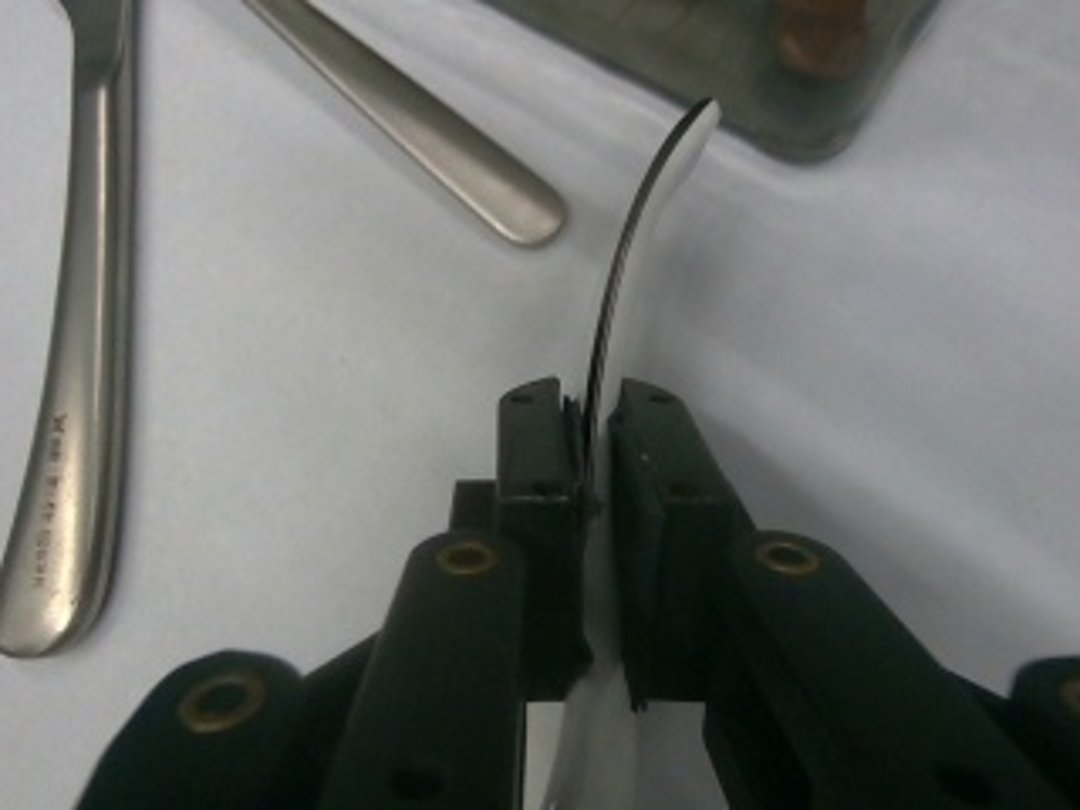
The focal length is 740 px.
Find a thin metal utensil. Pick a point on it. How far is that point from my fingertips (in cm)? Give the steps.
Where the fingertips would meet: pixel (569, 446), depth ~ 11.2 cm
Thin metal utensil: pixel (480, 173), depth ~ 13.7 cm
Forward = object depth - fingertip depth = 13.7 - 11.2 = 2.5 cm
Right of the fingertips ~ -1.5 cm
Down from the fingertips ~ -5.0 cm
Distance = sqrt(forward**2 + right**2 + down**2) = sqrt(2.5**2 + (-1.5)**2 + (-5.0)**2) = 5.8 cm
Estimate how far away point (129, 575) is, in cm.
12.4
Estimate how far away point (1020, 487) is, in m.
0.116
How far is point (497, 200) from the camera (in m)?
0.136
